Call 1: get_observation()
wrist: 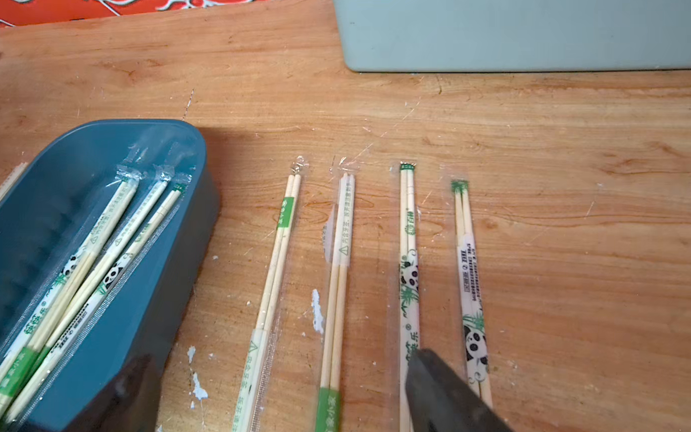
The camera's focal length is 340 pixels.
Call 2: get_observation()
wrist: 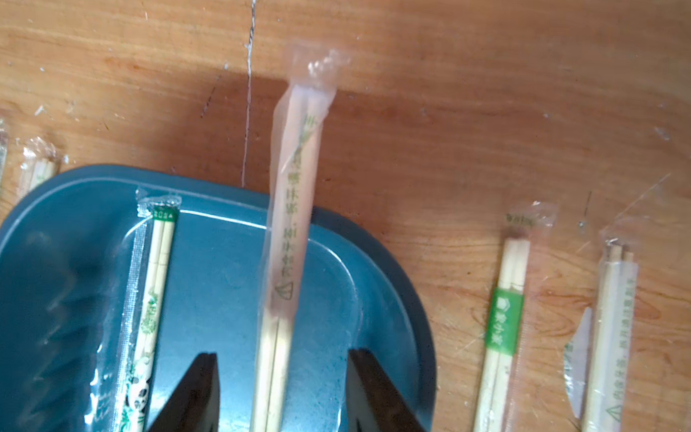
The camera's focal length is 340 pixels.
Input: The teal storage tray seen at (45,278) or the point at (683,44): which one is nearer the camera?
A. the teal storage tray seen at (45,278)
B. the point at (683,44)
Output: A
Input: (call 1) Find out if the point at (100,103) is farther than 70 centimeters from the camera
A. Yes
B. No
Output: B
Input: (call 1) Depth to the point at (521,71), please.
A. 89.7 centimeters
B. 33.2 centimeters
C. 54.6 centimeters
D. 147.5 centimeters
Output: B
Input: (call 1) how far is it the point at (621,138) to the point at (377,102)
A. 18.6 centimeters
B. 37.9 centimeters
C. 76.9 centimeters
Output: A
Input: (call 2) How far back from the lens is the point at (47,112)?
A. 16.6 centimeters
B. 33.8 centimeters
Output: A
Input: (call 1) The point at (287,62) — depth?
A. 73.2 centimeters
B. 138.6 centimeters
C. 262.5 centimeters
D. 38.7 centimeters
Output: D
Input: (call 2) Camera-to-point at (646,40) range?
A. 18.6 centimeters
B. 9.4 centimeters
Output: A
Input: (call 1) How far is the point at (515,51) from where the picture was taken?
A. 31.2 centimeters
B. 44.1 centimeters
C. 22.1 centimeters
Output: A
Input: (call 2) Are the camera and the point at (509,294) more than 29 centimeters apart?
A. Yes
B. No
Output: B
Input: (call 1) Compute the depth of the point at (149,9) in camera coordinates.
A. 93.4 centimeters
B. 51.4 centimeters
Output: B
